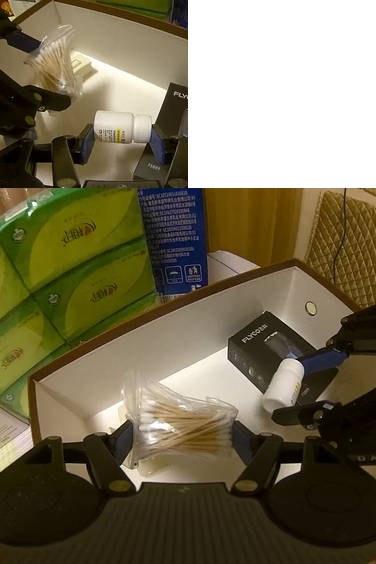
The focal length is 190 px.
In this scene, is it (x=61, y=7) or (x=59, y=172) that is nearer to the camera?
(x=59, y=172)

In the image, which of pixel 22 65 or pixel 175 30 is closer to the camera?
pixel 175 30

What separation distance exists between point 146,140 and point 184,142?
4.4cm

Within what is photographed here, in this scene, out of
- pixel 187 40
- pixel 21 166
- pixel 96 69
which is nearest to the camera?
pixel 21 166

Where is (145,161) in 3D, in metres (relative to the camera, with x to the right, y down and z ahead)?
(0.051, 0.070, 0.181)

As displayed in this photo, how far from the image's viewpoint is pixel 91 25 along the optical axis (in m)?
0.27

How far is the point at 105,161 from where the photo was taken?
0.23 metres

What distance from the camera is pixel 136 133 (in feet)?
0.41

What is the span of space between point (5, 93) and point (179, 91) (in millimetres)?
194

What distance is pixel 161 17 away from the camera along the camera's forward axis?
267 mm

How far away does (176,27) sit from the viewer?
184 mm

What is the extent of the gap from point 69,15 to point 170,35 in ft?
0.54

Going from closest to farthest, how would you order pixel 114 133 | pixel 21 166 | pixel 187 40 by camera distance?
pixel 21 166
pixel 114 133
pixel 187 40

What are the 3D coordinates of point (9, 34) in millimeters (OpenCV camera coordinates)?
(-92, -61, 182)

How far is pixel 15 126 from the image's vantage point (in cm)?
10.9

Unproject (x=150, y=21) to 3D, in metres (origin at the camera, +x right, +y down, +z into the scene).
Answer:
(0.063, -0.083, 0.200)

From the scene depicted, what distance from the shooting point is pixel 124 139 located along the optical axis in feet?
0.42

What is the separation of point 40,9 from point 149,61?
18.9 cm

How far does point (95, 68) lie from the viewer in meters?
0.32

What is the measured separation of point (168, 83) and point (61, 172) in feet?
0.74

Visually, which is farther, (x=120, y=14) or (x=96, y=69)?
(x=96, y=69)

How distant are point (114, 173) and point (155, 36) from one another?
0.18 meters

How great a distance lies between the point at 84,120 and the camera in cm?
26.9
